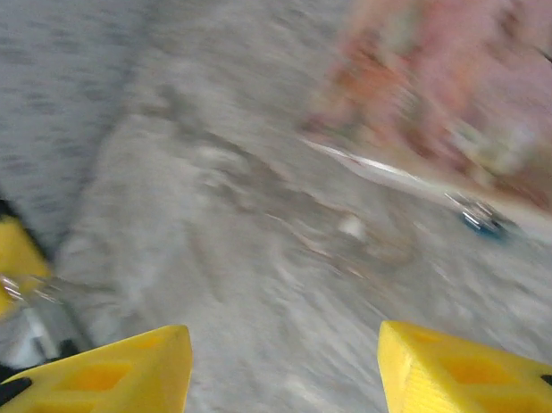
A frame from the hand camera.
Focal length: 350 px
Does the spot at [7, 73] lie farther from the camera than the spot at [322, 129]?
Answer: Yes
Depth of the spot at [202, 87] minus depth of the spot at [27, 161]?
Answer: Approx. -0.133 metres
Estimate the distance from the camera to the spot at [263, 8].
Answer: Approx. 0.446 metres
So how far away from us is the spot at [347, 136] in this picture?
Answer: Approx. 0.219 metres
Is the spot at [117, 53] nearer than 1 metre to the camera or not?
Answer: Yes
